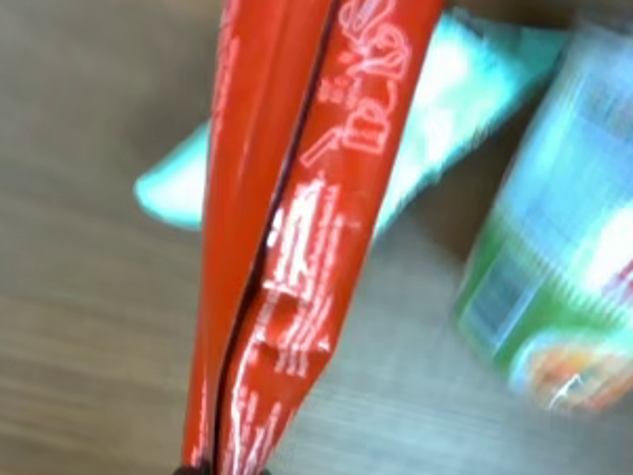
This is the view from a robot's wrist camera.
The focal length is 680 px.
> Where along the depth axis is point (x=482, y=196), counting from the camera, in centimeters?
Looks like 27.9cm.
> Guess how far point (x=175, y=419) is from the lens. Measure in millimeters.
Looks like 304mm.
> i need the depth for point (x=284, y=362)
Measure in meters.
Roughly 0.083m.
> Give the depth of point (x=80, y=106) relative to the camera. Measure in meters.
The depth is 0.237m.
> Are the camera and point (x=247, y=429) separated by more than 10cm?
Nope
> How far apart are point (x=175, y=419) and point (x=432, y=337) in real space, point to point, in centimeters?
The distance is about 12.0cm.
